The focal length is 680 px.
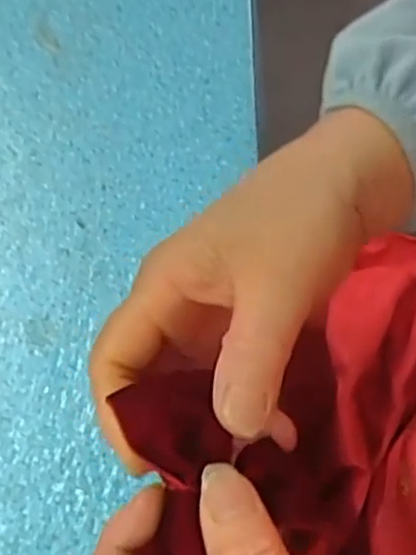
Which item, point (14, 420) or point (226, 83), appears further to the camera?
point (226, 83)

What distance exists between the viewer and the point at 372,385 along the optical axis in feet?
1.325

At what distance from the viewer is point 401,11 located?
284 millimetres

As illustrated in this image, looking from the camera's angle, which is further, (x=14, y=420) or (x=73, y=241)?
(x=73, y=241)

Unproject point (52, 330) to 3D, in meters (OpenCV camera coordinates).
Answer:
(-0.077, 0.026, 0.332)

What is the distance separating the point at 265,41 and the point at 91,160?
1.400 metres

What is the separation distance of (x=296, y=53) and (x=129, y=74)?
138.5cm

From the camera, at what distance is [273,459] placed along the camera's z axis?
44.1 cm

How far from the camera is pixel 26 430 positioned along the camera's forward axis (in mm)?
312

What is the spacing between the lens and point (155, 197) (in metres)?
0.361

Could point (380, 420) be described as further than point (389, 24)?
Yes

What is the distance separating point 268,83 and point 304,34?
0.475 ft

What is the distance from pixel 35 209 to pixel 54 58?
0.329 feet

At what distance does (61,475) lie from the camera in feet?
0.997

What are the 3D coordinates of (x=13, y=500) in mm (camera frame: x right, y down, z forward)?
(-88, 101, 300)

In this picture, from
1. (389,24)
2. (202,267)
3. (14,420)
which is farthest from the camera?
(14,420)

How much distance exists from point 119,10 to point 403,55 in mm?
210

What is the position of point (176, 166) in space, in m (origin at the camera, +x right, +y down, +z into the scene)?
(-0.017, -0.059, 0.368)

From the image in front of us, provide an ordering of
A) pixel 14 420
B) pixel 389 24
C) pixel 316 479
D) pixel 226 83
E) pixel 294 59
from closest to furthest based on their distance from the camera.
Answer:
pixel 389 24 < pixel 14 420 < pixel 226 83 < pixel 316 479 < pixel 294 59

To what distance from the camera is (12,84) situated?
15.39 inches

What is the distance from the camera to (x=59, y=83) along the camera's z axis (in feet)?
1.290

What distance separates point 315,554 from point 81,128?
302mm

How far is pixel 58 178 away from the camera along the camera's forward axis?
14.41 inches
